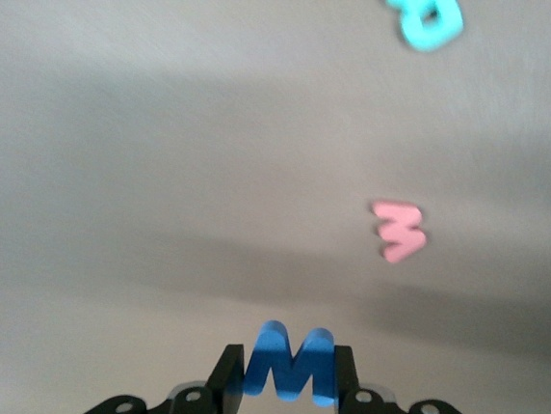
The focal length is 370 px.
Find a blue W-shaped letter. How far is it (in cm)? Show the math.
Position in the image: (286, 359)
Edges: (251, 356), (334, 369)
Size in pixels = √((334 - 251)² + (369 - 356)²) = 84 px
True size ≈ 3.3 cm
Distance from the camera = focal length × true size / size in pixels = 370 × 3.3 / 84 = 14.5 cm
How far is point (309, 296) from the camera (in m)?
0.24
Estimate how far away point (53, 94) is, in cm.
21.1
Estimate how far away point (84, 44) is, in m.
0.20
